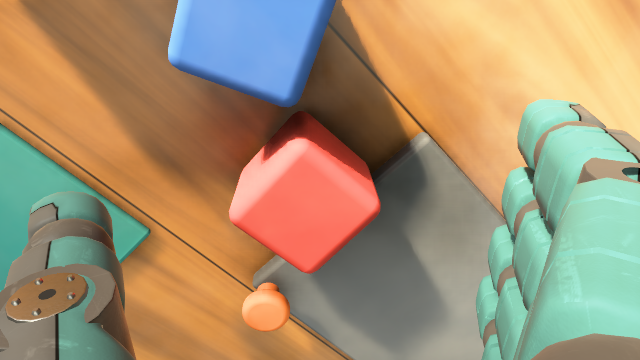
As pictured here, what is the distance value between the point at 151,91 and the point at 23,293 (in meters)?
0.114

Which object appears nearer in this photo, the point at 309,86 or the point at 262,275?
the point at 309,86

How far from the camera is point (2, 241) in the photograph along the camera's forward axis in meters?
0.221

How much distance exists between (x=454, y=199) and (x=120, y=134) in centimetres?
17.4

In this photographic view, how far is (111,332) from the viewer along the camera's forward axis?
0.353ft

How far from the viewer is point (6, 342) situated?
93 millimetres

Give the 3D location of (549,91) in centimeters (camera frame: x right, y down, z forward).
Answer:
(11.4, -4.4, 20.0)

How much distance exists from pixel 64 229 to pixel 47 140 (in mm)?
88

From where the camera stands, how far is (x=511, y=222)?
6.09 inches

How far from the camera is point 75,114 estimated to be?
0.197 meters

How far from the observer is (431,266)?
230 mm

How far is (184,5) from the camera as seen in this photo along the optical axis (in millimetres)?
132

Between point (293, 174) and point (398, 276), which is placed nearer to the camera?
point (293, 174)

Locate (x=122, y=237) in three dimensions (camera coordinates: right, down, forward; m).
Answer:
(-0.109, 0.032, 0.222)

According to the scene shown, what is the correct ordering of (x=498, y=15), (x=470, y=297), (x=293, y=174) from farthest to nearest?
1. (x=470, y=297)
2. (x=498, y=15)
3. (x=293, y=174)

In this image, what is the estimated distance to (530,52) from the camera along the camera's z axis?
19.2 cm

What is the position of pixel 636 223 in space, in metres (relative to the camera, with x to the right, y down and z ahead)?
(0.053, 0.007, 0.068)

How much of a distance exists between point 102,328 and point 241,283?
0.147m

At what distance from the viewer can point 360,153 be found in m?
0.211

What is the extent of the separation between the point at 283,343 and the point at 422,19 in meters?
0.213

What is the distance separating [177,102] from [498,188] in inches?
6.91

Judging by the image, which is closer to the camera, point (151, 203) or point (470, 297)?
point (151, 203)

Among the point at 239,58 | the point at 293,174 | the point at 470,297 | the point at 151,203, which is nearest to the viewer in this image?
the point at 239,58
